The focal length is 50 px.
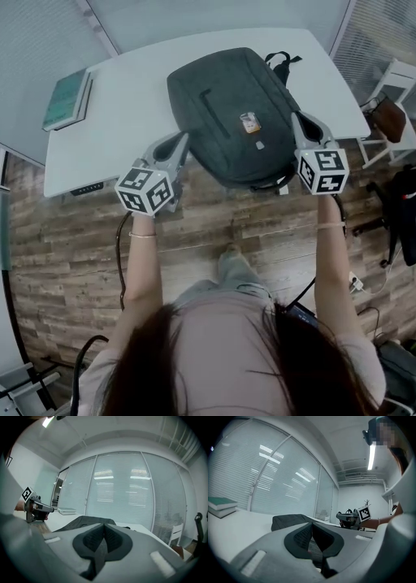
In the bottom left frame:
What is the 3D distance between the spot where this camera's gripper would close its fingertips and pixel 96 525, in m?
0.014

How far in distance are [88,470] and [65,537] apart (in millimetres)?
1238

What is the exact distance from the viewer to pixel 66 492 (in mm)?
1112

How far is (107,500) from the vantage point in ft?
2.476

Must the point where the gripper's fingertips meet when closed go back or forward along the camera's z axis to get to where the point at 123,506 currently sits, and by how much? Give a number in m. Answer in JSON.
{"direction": "forward", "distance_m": 0.563}

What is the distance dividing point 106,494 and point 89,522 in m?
0.518

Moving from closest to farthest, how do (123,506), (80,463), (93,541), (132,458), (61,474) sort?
(93,541)
(123,506)
(132,458)
(80,463)
(61,474)

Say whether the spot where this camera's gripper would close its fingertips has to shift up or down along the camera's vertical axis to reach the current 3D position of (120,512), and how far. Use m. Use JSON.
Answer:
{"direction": "down", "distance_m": 0.133}

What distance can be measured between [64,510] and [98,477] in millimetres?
778

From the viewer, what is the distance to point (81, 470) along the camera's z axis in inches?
43.38

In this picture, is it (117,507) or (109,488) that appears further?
(109,488)

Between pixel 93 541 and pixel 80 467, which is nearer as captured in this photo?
pixel 93 541

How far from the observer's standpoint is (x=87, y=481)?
949mm

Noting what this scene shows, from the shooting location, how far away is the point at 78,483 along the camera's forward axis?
1.020 metres

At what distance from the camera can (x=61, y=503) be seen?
3.660 ft

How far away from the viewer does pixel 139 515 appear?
1.906ft

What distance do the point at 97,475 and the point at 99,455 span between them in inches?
27.25

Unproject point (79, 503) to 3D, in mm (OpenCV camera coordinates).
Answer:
(-501, 79, 912)

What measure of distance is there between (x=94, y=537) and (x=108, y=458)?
1320mm

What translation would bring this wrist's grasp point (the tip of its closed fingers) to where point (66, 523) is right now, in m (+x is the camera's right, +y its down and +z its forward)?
(-0.326, 0.157, 0.237)

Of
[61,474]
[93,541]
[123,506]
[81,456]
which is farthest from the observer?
[61,474]

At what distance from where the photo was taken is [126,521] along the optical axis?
620 mm

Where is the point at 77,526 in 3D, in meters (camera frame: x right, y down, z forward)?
(-0.179, 0.183, 0.279)

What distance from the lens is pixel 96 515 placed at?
2.499 feet

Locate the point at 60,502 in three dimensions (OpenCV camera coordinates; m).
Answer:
(-1.285, 0.097, 1.146)

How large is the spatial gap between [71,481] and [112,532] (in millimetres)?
1459

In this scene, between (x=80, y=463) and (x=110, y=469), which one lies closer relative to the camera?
(x=110, y=469)
